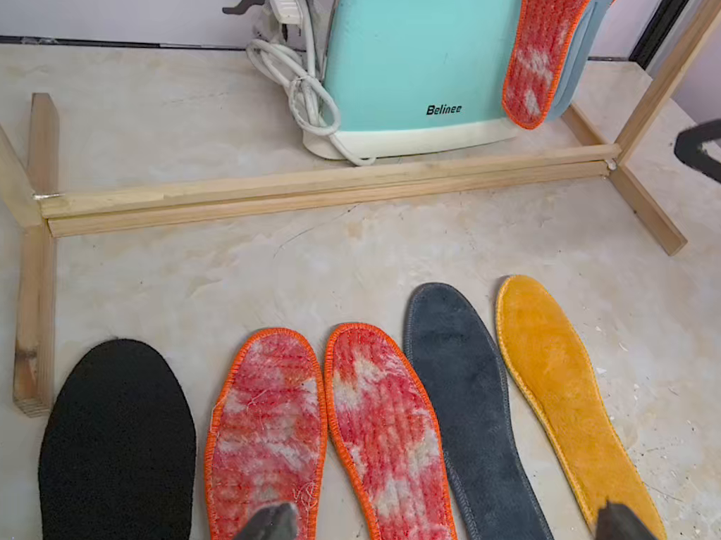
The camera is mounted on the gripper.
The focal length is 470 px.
**Depth ordering question: the spot at pixel <199, 13> in front of the spot at pixel <239, 357> relative to the camera?**
No

**For the log: distance between the spot at pixel <60, 385> and the spot at pixel <443, 527>? No need to be exact.**
Approx. 0.26 m

**How far does the spot at pixel <199, 13> sit from the spot at pixel <159, 342>? No need to be exact.**
Approx. 0.40 m

**Report the depth value at the spot at pixel <159, 342>. No need to be exact.**
Approx. 0.36 m

**i need the depth for the spot at pixel <647, 378>
No need to be exact.**
Approx. 0.40 m

**depth of the spot at pixel <443, 527>
No need to be exact.**
Approx. 0.30 m

**What's the camera's distance to the spot at pixel <219, 169>? No need to be exact.**
Approx. 0.47 m

